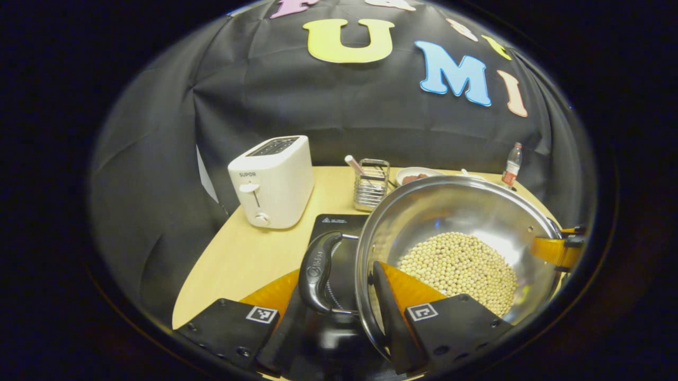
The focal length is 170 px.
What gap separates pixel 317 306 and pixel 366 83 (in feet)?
2.112

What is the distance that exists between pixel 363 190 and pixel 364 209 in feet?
0.181

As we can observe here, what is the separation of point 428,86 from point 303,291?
0.714 meters

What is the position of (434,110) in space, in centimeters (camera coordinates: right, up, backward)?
(35.5, 34.7, -49.1)

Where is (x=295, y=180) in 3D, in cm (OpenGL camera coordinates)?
(-9.6, 2.9, -36.1)

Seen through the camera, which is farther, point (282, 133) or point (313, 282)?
point (282, 133)

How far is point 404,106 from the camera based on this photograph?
0.502 meters

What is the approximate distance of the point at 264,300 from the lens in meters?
0.077

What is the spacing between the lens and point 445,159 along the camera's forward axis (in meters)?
0.595

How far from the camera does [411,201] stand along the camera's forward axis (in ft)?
0.628

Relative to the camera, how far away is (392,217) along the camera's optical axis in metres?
0.181

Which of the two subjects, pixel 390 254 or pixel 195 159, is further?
pixel 195 159

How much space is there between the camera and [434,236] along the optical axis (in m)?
0.200

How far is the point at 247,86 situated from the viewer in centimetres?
46.4

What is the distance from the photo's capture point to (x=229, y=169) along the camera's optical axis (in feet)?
0.935

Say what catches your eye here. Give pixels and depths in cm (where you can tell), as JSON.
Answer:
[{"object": "wire holder", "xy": [370, 186]}, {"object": "white toaster", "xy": [272, 180], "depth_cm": 29.6}, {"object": "steel pot", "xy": [424, 211], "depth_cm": 20.2}, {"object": "black induction cooktop", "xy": [334, 221], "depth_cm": 31.5}]

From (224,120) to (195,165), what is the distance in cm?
25.3

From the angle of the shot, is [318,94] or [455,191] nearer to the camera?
[455,191]
